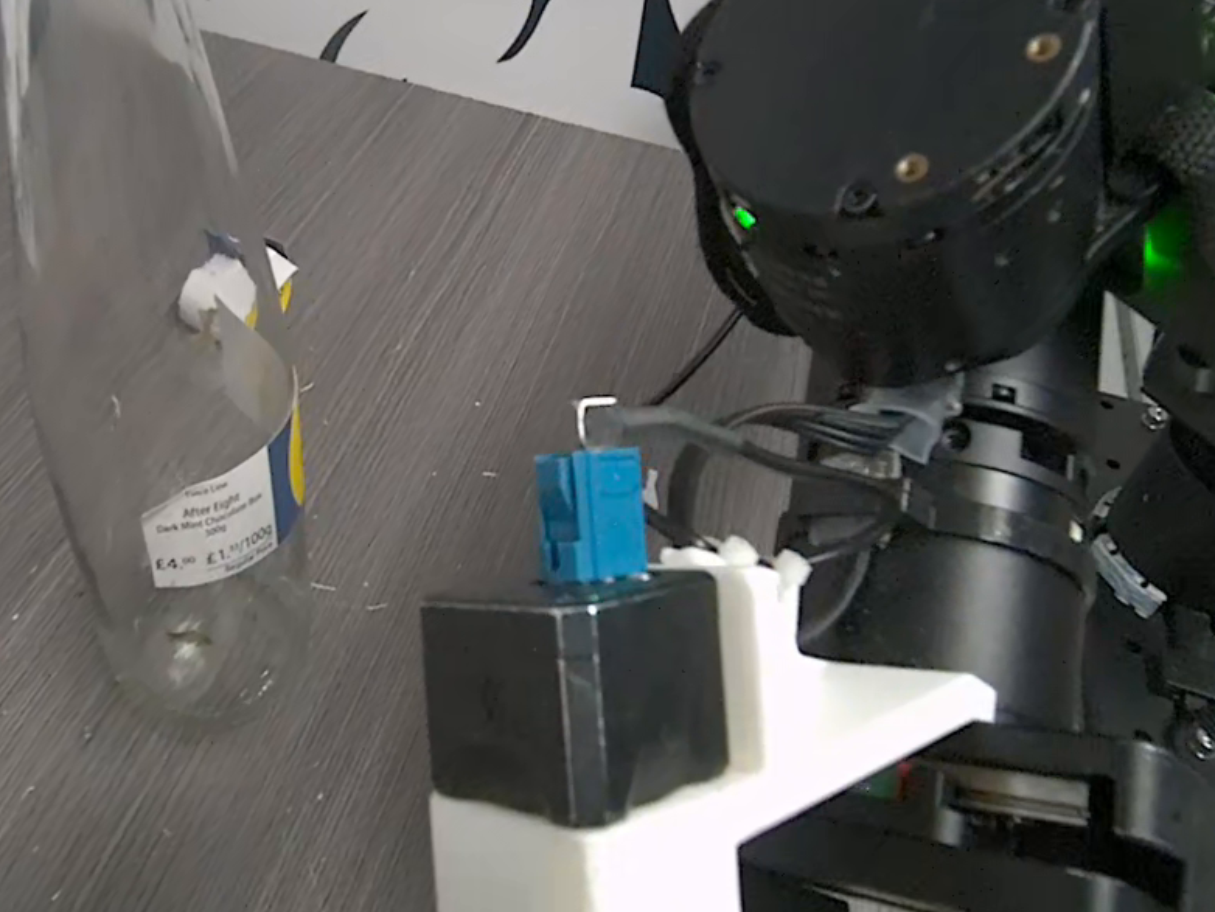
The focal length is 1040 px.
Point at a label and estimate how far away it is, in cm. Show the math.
Position in the image: (229, 519)
Endpoints: (151, 571), (302, 469)
Size in the image = √((302 − 151)² + (571 − 469)²) = 182 px
True size ≈ 5.2 cm
Distance from the camera = focal length × true size ÷ size in the image = 1040 × 5.2 ÷ 182 = 29.7 cm
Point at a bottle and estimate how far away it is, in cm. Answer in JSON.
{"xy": [156, 286], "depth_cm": 25.8}
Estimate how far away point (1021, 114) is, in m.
0.139
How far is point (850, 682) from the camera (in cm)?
16.3
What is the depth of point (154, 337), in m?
0.264
